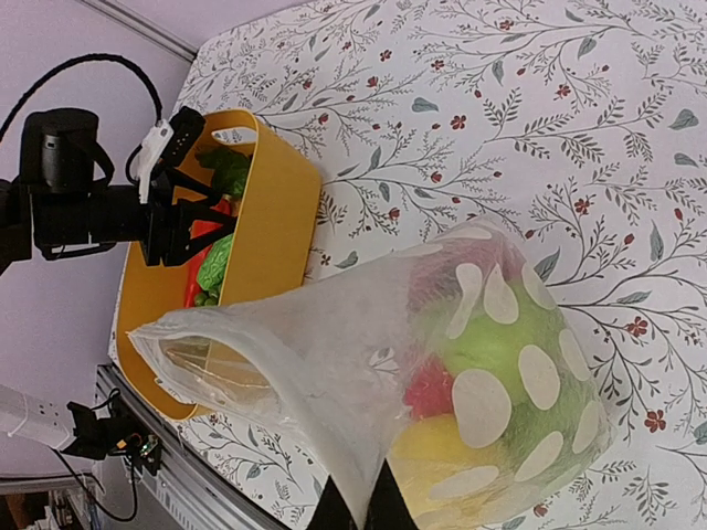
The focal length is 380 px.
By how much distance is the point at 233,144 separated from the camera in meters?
0.419

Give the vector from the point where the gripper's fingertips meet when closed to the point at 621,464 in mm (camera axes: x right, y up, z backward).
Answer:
(203, -102, -117)

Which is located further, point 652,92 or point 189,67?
point 189,67

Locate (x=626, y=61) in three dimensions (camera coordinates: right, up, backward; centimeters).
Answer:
(25.2, 18.7, -25.1)

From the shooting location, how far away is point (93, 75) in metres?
0.563

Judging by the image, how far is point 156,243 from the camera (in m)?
0.319

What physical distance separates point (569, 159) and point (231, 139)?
1.175 ft

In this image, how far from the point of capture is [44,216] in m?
0.249

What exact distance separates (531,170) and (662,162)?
118 mm

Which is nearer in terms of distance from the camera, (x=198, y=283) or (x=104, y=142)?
(x=198, y=283)

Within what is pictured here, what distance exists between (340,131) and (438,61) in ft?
0.447

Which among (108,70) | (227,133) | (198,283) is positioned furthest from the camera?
(108,70)

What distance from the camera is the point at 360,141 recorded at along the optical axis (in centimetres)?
39.5

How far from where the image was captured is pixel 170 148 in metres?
0.300

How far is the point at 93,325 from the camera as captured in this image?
0.669 m

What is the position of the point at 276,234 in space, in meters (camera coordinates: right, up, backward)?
(-0.072, 0.026, -0.341)

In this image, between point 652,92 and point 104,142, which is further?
point 104,142

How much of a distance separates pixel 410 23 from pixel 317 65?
0.138 m

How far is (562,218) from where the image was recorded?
0.273 meters

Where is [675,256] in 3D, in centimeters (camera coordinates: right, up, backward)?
(24.6, 0.5, -21.7)

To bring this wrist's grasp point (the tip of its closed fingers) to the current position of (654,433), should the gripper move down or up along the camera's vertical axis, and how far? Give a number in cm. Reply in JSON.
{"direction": "down", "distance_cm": 7.6}

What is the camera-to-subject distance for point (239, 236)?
0.299 m

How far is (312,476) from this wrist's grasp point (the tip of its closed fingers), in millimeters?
315

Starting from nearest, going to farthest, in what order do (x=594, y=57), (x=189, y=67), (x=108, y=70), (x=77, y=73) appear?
(x=594, y=57), (x=77, y=73), (x=108, y=70), (x=189, y=67)

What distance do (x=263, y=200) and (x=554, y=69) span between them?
29.9cm

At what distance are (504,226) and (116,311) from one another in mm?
752

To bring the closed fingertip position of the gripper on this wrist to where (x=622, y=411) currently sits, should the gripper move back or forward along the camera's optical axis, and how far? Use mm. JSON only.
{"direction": "forward", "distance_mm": 127}
